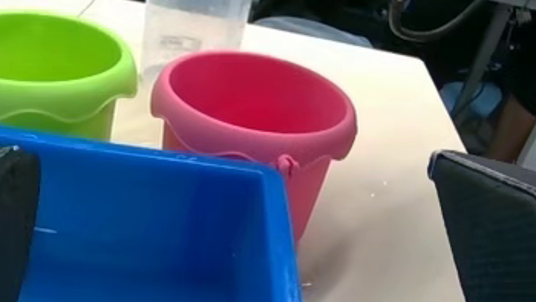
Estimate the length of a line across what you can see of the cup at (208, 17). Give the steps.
Real size ≈ 9.0 cm
Opposite edges: (146, 12), (245, 21)
Size in the image = √((245 − 146)² + (21 − 12)²) = 99 px
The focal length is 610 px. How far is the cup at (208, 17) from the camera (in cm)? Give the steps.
Depth = focal length × real size ÷ size in the image = 610 × 9.0 ÷ 99 = 55.5 cm
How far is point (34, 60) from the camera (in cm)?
40.4
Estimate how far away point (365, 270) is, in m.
0.375
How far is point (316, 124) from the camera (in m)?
0.388
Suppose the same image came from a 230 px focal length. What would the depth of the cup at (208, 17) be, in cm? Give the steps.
Depth = focal length × real size ÷ size in the image = 230 × 9.0 ÷ 99 = 20.9 cm
